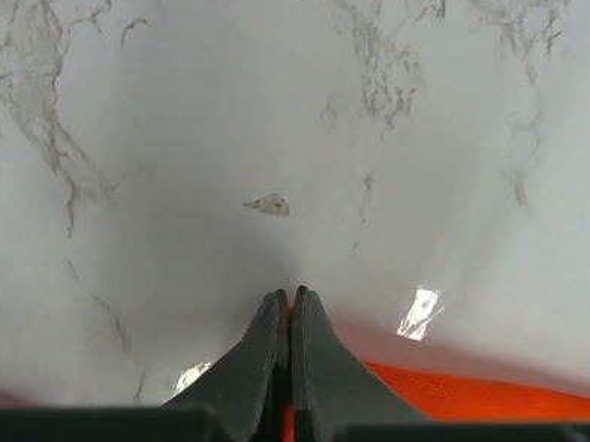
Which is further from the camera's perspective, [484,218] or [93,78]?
[484,218]

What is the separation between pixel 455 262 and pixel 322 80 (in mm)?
66

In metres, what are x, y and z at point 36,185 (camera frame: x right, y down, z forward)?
(-0.056, -0.008, 0.127)

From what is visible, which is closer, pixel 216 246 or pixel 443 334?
pixel 216 246

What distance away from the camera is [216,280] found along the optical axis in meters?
0.146

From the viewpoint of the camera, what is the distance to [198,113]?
0.444 ft

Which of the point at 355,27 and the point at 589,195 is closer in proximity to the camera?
the point at 355,27

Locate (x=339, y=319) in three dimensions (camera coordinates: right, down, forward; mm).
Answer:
(12, 27, 161)

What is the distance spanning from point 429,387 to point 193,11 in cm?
12.2

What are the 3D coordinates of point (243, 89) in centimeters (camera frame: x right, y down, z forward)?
(-1.2, -3.1, 13.8)

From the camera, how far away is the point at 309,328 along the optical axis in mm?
115

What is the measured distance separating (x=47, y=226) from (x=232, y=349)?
5.6 cm

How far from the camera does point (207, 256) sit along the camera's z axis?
144mm

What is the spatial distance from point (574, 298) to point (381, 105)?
3.77 inches

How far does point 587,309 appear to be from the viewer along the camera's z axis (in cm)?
19.2

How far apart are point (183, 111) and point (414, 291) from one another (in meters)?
0.081

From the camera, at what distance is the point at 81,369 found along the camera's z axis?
140mm

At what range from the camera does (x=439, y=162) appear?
16.0 centimetres

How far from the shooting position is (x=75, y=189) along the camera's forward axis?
0.130 m

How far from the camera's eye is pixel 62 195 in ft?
0.425

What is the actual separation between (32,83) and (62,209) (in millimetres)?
27
